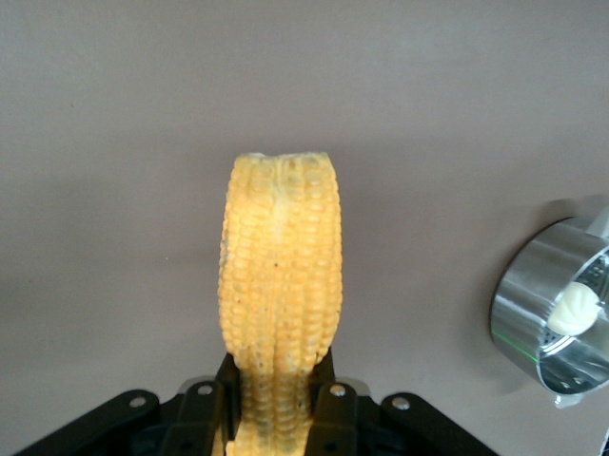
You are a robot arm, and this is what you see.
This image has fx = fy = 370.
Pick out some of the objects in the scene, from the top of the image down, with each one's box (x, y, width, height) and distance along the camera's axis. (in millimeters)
1. metal cylindrical container: [490, 218, 119, 177], 445 mm
2. white round object: [547, 282, 53, 54], 501 mm

